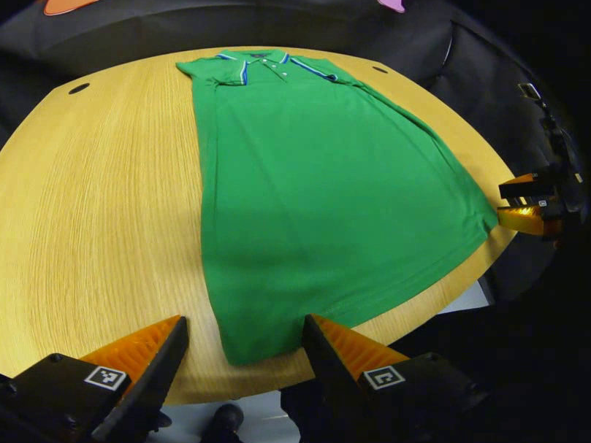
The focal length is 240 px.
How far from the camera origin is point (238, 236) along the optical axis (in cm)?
17.0

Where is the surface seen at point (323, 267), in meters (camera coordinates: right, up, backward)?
(0.022, -0.039, -0.174)

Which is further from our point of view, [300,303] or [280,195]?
[280,195]

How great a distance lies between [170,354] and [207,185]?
0.497 feet

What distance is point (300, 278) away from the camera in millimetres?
164

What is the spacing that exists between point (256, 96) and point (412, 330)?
36.2 cm

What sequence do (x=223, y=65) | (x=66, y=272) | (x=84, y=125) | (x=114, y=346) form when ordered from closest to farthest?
(x=114, y=346) < (x=66, y=272) < (x=84, y=125) < (x=223, y=65)

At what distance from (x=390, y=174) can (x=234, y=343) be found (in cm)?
24.2

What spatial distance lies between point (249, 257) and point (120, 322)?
0.112m

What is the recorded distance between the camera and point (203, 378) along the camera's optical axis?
0.115 meters

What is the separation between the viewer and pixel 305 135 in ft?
0.823

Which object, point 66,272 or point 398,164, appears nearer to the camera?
point 66,272

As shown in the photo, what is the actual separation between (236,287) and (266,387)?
0.087 metres

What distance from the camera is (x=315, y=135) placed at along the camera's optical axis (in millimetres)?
254

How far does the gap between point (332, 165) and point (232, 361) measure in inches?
8.52

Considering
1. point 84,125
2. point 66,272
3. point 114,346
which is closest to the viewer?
point 114,346

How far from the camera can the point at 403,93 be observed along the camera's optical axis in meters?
0.459

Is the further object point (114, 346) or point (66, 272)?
point (66, 272)

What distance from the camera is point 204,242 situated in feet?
0.532

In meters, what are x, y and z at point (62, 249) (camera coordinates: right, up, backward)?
(-0.198, -0.027, -0.124)

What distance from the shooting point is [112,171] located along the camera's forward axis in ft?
0.578

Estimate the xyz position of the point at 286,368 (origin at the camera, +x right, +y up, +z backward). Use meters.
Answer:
(-0.001, -0.115, -0.133)

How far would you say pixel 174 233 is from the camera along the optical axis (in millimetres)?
162
